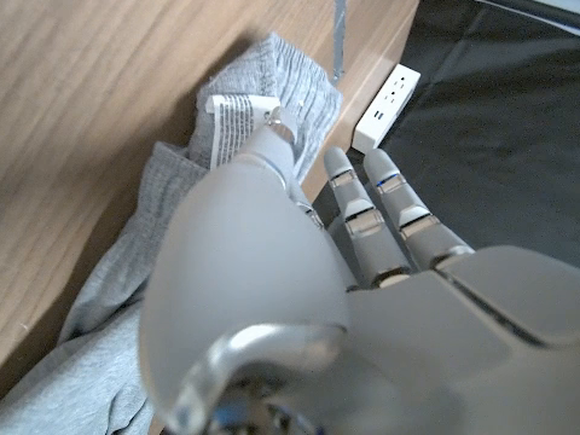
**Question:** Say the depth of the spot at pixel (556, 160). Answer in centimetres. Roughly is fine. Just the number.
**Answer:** 51

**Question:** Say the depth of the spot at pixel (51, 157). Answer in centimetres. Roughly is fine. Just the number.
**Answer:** 10

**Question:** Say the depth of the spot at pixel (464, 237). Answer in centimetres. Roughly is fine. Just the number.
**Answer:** 50

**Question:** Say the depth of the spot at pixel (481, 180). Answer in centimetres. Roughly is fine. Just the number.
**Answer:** 52

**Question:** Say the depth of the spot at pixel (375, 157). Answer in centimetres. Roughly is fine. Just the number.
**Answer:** 14

